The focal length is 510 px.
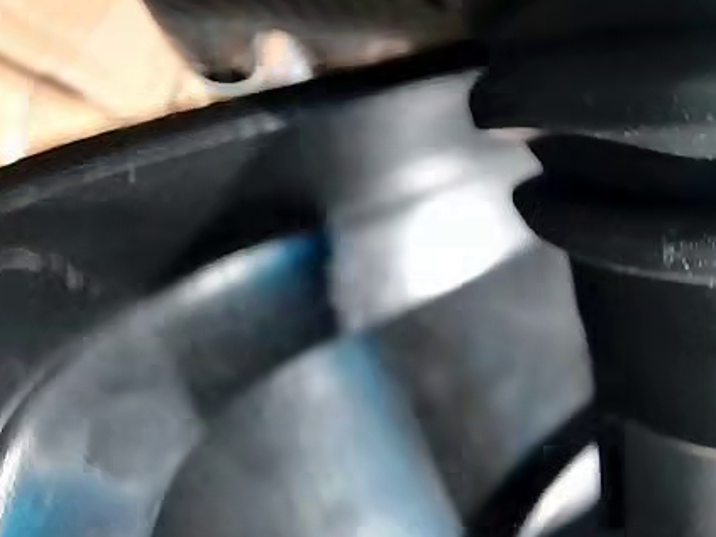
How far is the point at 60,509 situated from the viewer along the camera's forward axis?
13.2 centimetres

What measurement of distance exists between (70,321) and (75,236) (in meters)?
0.032

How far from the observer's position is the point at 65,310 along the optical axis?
104mm

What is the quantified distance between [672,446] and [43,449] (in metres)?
0.133

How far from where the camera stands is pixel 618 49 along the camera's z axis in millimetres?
57

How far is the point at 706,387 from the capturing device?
61 mm

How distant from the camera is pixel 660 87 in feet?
0.175

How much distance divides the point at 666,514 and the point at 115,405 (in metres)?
0.126

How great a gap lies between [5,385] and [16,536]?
4.1 centimetres

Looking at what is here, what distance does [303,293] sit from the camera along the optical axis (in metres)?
0.123

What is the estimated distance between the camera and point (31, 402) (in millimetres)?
122

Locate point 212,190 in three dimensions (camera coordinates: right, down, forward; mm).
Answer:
(-26, -14, 95)

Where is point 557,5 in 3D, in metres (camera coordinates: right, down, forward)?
(0.023, -0.030, 0.060)

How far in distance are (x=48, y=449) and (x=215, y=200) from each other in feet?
0.262

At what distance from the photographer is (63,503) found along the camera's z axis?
0.132 metres

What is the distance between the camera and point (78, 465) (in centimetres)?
13.1

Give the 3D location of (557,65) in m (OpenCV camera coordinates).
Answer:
(0.023, -0.023, 0.059)
